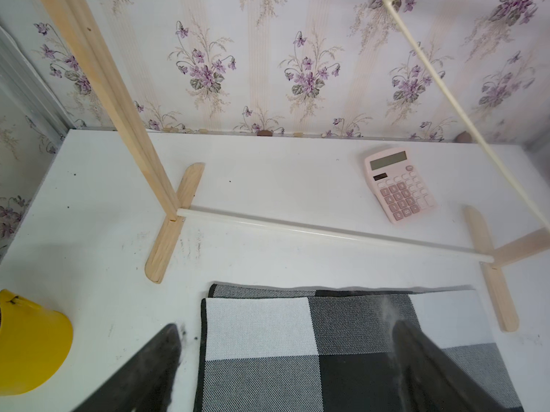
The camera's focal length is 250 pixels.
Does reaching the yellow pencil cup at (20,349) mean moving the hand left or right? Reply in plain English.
Left!
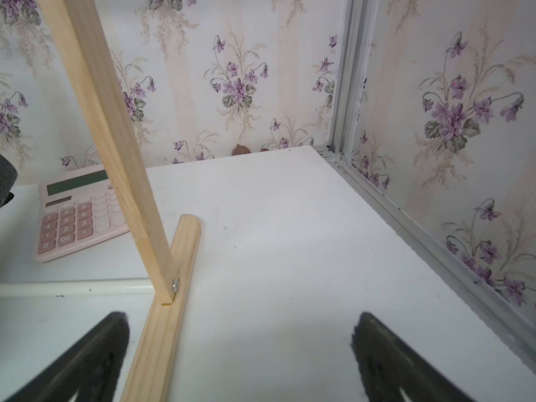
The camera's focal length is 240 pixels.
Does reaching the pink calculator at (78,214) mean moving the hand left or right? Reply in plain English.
Left!
